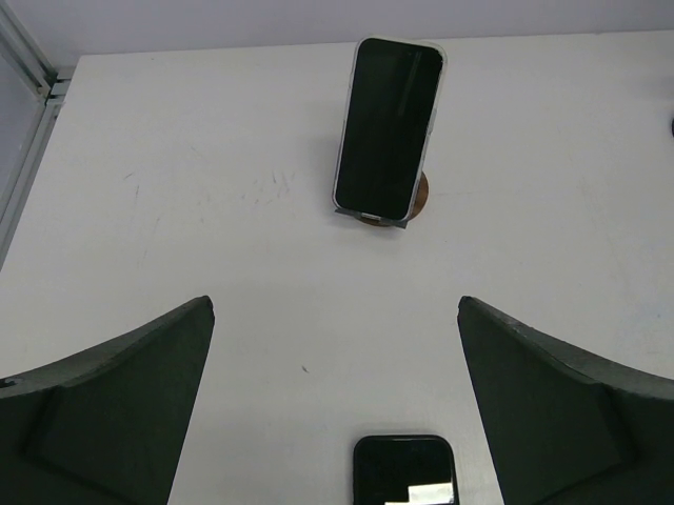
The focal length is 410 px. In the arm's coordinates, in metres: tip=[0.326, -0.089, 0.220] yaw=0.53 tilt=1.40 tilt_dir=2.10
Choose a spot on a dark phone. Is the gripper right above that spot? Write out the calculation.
Dark phone: pixel (394, 465)
Where the gripper would land: (343, 407)
Offset right in the picture: about 0.037 m
Offset up in the picture: about -0.043 m
Picture right, in the arm's axes = (cos(yaw), sin(yaw)) = (cos(0.53), sin(0.53)) = (0.863, 0.506)
Picture up, in the arm's axes = (-sin(yaw), cos(yaw)) = (-0.506, 0.863)
Move = offset right * picture right + offset up * picture up = 0.037 * (0.863, 0.506) + (-0.043) * (-0.506, 0.863) = (0.054, -0.018) m
New position = tip + move = (0.326, -0.089) + (0.054, -0.018) = (0.380, -0.107) m
Length of the move = sqrt(0.054^2 + (-0.018)^2) = 0.057 m
Lined up (within 0.02 m)? 0.057 >= 0.02, so no
